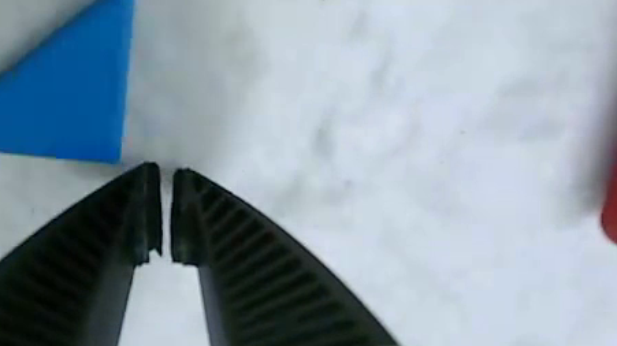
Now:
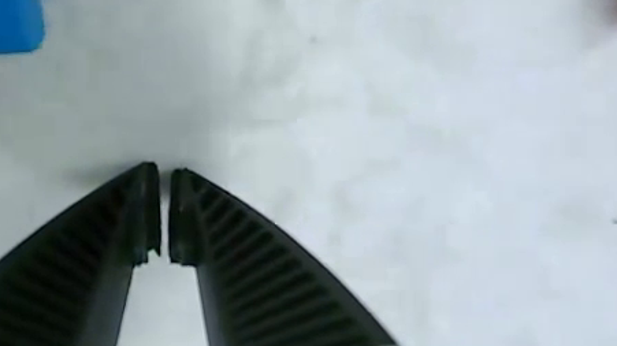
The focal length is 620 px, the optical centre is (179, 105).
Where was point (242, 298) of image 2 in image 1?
on the gripper
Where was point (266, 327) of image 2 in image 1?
on the gripper
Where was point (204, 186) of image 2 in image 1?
on the gripper
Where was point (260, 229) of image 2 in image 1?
on the gripper
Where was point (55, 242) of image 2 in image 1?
on the gripper
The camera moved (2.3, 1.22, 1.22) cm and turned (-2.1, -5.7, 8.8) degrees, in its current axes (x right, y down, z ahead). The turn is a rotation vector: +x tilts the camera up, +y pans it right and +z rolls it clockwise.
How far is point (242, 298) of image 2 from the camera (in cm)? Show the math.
Same point in image 1: it moves with the camera, so can't triangulate
Depth by eye ≈ 9.6 cm
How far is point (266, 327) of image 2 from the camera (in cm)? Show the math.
Same point in image 1: it moves with the camera, so can't triangulate
Depth by eye ≈ 9.0 cm
